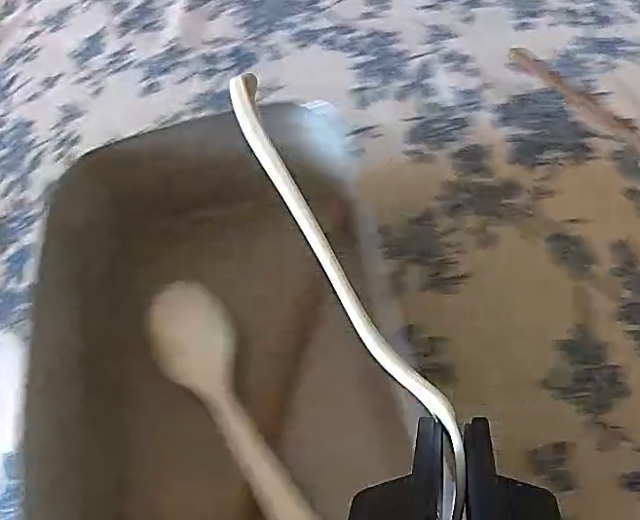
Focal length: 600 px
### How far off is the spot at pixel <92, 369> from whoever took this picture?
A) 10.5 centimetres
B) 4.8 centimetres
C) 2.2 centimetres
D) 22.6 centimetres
D

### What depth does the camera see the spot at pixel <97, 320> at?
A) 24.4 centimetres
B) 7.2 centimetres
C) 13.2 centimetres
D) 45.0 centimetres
A

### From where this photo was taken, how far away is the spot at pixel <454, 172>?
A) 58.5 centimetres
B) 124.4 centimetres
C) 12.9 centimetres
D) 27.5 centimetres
D

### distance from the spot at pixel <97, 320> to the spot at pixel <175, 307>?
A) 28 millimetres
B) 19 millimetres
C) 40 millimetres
C

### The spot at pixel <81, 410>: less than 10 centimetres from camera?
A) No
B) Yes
A

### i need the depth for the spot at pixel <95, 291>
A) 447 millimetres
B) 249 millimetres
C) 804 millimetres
B

